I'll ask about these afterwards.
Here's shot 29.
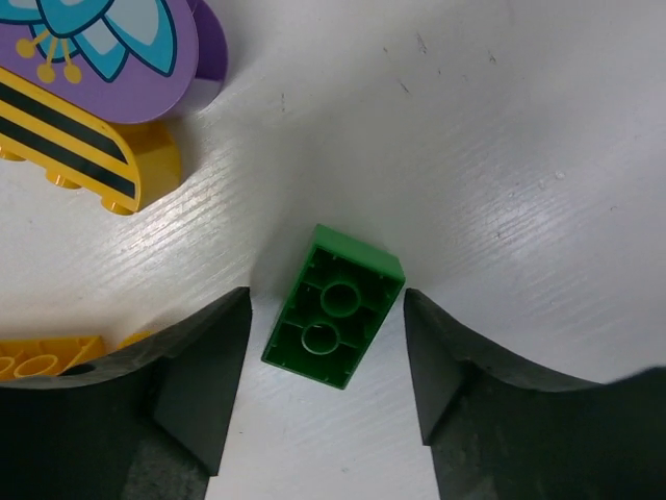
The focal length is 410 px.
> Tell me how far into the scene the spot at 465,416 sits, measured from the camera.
3 inches.
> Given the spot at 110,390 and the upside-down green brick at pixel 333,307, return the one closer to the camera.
The spot at 110,390.
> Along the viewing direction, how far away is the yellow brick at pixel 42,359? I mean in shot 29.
6 inches.
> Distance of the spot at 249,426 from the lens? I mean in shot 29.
7 inches.
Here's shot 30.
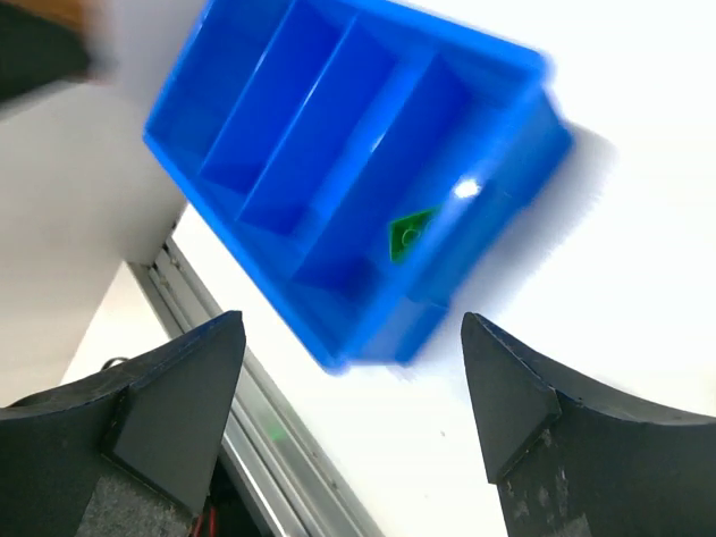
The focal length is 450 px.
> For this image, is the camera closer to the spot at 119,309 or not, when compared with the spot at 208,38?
No.
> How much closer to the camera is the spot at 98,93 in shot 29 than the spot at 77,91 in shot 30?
14 inches.
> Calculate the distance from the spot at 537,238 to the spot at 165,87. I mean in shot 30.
14 inches.
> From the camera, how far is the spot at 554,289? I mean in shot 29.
6 inches.
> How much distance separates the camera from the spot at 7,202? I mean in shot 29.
6 inches.
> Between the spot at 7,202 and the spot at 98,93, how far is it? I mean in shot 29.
3 inches.
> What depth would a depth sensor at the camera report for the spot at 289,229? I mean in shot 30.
16 inches.
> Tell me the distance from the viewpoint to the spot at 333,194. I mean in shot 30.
15 inches.
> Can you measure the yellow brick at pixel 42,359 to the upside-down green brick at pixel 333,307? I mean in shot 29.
4 inches.
